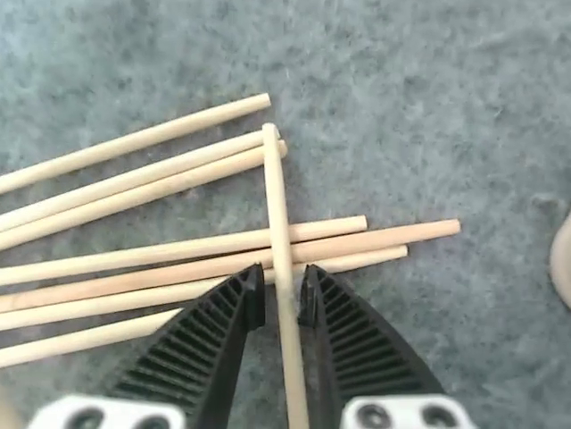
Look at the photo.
1. Could you figure out which of the chopstick at 277,206 and pixel 200,39 is farther away?
pixel 200,39
2. Does the gap between the lens and pixel 129,232 exceed 0.2 metres? True or false?
False.
3. Is pixel 303,105 less than 0.07 metres away from where the picture was taken? True or false?
False.
4. How far back is pixel 43,52 relative to pixel 477,142, as seen by the camera? In m, please. Digits only.
0.027
5. I want to know how far pixel 517,223 is from the camera. In m, please. Digits only.
0.126
6. Estimate the distance between the camera and pixel 509,218. In m, please. Digits only.
0.127
7. what's the real distance the chopstick at 277,206 to pixel 303,105
In m, please. Digits only.
0.039
8. how far between pixel 129,232 and pixel 509,218
In m, please. Digits only.
0.125
